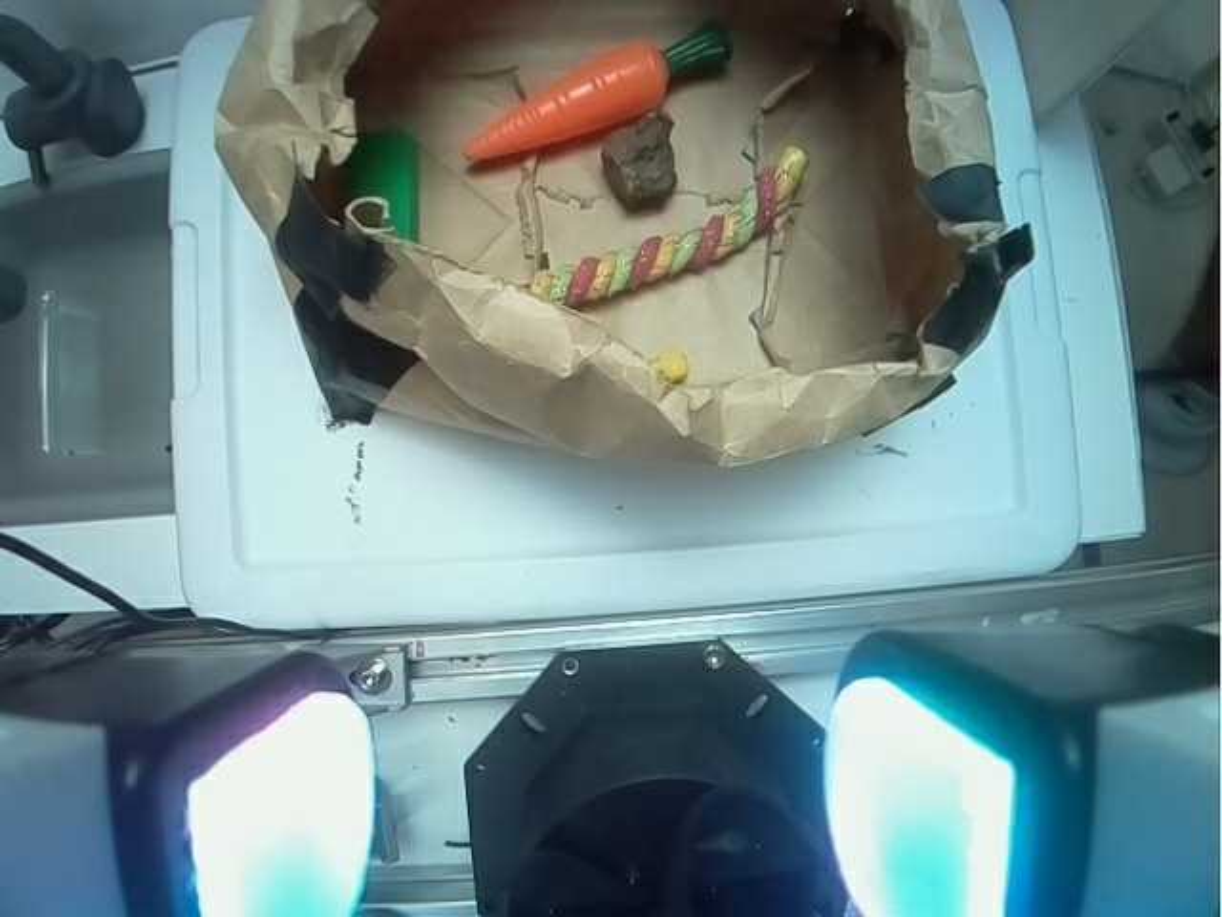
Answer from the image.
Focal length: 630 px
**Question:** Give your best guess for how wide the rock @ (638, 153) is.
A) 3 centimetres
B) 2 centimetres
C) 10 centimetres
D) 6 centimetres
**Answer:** A) 3 centimetres

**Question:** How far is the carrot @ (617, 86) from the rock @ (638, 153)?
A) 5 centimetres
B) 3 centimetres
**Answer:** B) 3 centimetres

